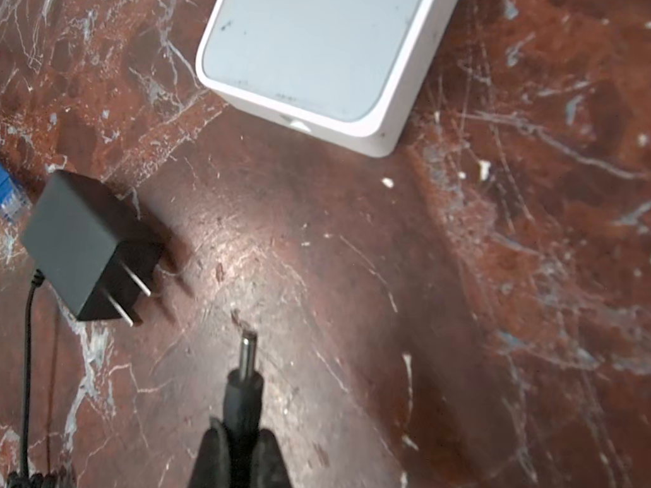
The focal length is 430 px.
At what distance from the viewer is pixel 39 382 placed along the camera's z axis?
17.7cm

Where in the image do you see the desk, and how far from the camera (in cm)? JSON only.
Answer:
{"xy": [560, 282], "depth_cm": 12.4}

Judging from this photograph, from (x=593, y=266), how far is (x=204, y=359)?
0.383ft

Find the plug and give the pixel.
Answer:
(244,346)

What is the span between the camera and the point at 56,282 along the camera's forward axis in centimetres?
14.4

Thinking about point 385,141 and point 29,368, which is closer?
point 385,141

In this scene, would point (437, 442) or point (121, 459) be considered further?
point (121, 459)

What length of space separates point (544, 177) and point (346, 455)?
9.1 centimetres

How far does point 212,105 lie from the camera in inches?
6.32

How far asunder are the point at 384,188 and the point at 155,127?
0.099 meters

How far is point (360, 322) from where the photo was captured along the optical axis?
13.7 centimetres

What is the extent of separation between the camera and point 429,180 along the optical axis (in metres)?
0.134

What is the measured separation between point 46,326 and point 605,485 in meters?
0.200

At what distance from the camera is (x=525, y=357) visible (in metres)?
0.125

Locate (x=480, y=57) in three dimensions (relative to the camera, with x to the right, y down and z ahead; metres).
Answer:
(0.044, -0.051, 0.133)

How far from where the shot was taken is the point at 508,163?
5.07 inches

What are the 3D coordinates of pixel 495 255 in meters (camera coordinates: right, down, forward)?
(0.044, 0.002, 0.128)

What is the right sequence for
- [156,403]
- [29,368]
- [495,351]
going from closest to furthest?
[495,351], [156,403], [29,368]

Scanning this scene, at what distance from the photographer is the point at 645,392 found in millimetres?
118
